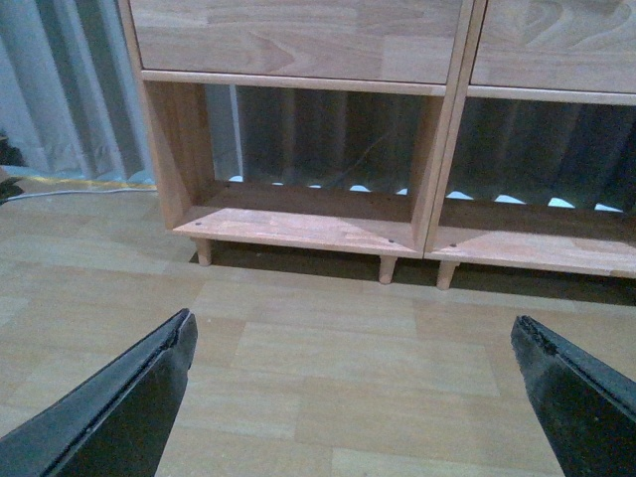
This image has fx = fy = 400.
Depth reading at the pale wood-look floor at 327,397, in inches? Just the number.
27.0
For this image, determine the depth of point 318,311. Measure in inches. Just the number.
34.1
